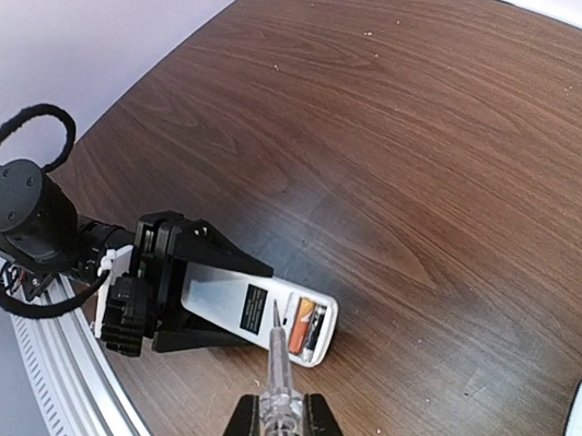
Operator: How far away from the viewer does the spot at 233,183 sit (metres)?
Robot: 0.410
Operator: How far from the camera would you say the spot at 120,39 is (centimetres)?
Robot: 60.8
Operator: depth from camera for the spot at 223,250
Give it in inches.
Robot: 10.4
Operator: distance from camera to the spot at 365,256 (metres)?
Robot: 0.316
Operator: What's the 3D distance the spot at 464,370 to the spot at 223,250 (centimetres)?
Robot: 20.2
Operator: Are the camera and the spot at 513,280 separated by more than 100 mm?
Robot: yes
